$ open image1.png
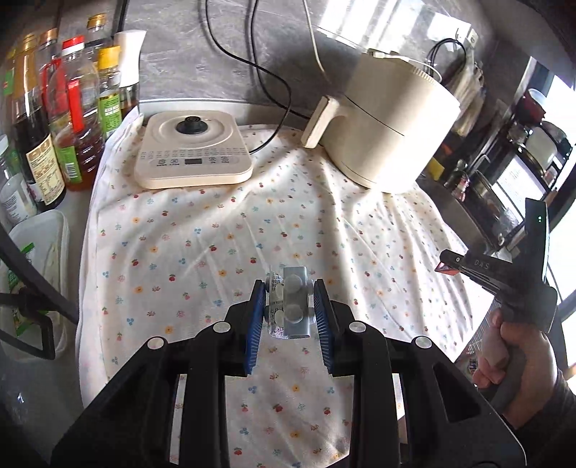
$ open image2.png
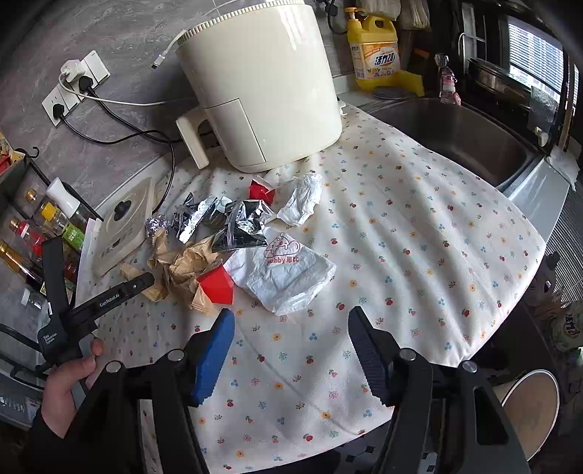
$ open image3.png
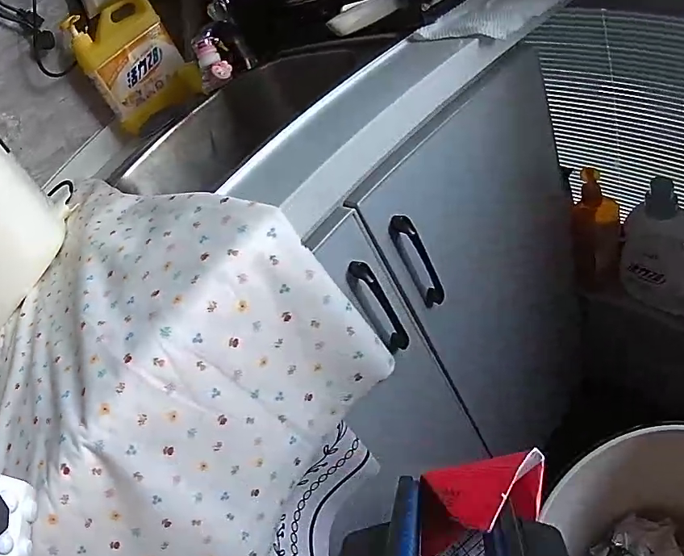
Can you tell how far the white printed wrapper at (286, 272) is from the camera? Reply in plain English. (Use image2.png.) 23.2 centimetres, roughly.
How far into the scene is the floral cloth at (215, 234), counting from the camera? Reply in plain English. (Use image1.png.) 24.4 centimetres or so.
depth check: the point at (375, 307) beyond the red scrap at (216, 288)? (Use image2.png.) Nope
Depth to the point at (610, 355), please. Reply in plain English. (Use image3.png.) Its depth is about 88.7 centimetres.
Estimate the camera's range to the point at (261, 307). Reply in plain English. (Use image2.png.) Looks like 22.3 centimetres.
